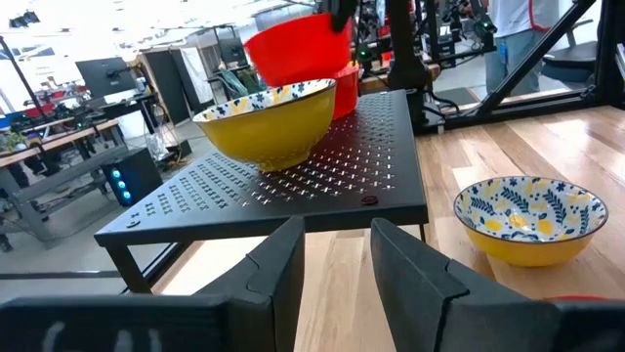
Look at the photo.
Need the closer of the spot at (x=255, y=260) and the spot at (x=196, y=192) to the camera. Reply in plain English. Answer: The spot at (x=255, y=260) is closest.
I want to know how far the spot at (x=83, y=257) is from the camera. [centimetres] Reply in plain English. Answer: Around 268.0 cm.
Looking at this photo, is the spot at (x=36, y=182) or the spot at (x=279, y=333) farther from where the picture was taken? Reply in plain English. Answer: The spot at (x=36, y=182), by depth.
Verify: the spot at (x=488, y=291) has smaller depth from the camera than the spot at (x=96, y=264). (Y/N) Answer: Y
